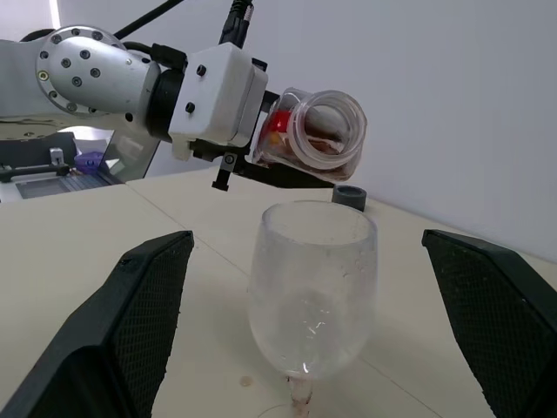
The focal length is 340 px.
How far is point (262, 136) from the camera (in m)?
0.192
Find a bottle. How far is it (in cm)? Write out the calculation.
Pixel: (312, 134)
Opposite edges: (266, 120), (362, 142)
Apparent span = sqrt((362 - 266)**2 + (142 - 120)**2) = 98 px
Actual span ~ 5.3 cm
Distance from the camera = focal length * actual span / apparent span = 340 * 5.3 / 98 = 18.4 cm
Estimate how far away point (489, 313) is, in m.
0.073
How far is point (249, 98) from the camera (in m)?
0.169
